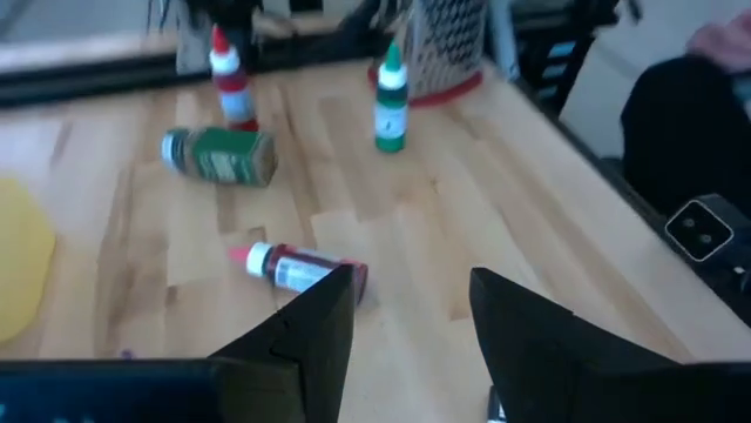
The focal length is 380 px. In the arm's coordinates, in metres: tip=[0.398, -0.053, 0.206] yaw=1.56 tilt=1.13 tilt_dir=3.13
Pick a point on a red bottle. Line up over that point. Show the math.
Red bottle: pixel (300, 268)
Spot straight below the gripper: below the picture
Error right in the picture ≈ -0.075 m
Error up in the picture ≈ 0.127 m
Picture right, in the arm's axes = (cos(yaw), sin(yaw)) = (cos(1.56), sin(1.56)) = (0.011, 1.000)
Picture up, in the arm's axes = (-sin(yaw), cos(yaw)) = (-1.000, 0.011)
Move = error right × picture right + error up × picture up = -0.075 × (0.011, 1.000) + 0.127 × (-1.000, 0.011) = (-0.128, -0.074) m
Goal = tip + move = (0.398, -0.053) + (-0.128, -0.074) = (0.270, -0.127) m
Distance to move = √((-0.128)² + (-0.074)²) = 0.148 m
Lined up before the move (within 0.02 m)? 0.148 ≥ 0.02, so no
